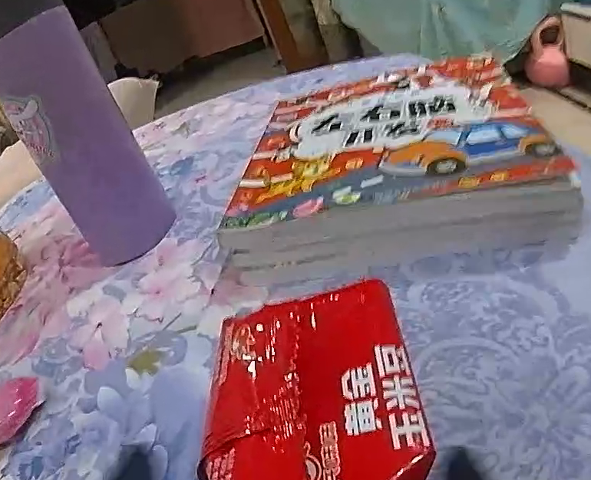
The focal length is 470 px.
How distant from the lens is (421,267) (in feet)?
0.63

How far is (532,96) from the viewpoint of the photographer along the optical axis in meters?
1.48

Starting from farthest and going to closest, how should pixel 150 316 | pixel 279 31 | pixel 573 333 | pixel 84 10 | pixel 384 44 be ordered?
pixel 84 10 > pixel 279 31 > pixel 384 44 > pixel 150 316 > pixel 573 333

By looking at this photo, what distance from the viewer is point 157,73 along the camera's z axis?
11.362ft

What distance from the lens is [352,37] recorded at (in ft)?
7.43

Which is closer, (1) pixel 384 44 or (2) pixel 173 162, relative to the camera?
(2) pixel 173 162

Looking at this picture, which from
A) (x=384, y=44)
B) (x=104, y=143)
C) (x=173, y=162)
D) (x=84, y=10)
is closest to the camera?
(x=104, y=143)

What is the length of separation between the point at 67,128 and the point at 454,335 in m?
0.23

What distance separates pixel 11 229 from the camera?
464mm

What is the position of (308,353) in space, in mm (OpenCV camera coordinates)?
(3, 27, 108)

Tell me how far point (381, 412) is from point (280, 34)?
264.6 centimetres

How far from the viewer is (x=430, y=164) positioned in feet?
0.68

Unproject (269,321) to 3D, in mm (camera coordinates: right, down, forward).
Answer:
(-7, 21, 118)

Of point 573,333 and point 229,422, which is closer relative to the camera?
point 229,422

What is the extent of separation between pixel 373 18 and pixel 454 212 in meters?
1.86

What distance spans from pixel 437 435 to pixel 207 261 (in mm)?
160

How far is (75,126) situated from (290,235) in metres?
0.14

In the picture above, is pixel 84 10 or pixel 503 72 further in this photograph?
pixel 84 10

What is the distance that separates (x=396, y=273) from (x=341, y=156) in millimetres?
74

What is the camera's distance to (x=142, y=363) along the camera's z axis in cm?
20.6

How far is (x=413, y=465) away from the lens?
79mm

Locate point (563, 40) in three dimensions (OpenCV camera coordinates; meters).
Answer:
(0.926, -0.752, 1.372)

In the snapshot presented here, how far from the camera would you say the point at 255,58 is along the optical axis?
3.15 metres
